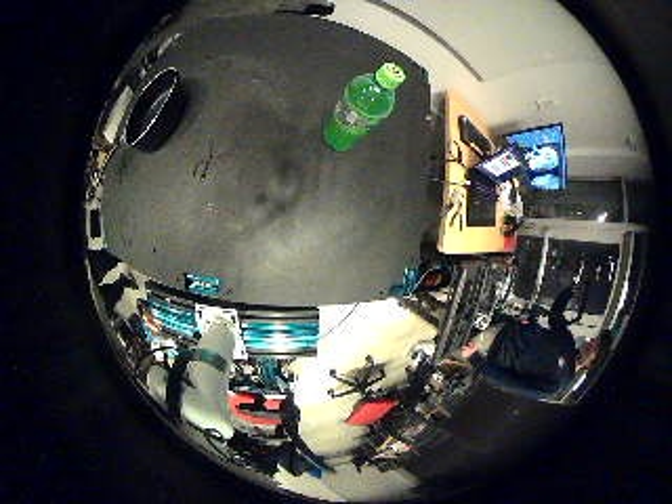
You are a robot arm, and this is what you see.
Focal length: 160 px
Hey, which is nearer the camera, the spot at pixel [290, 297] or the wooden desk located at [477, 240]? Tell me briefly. It looks like the spot at pixel [290, 297] is nearer.
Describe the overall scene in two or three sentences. A fisheye view shows a cluttered indoor workspace with a large dark grey surface holding a green bottle and a dark round object. To the right is a wooden desk near lit screens, and the lower part of the view is crowded with assorted equipment and a chair base.
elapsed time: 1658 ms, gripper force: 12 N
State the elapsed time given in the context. The elapsed time is 1658 ms.
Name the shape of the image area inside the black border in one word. Circular
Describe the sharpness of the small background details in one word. Blurry
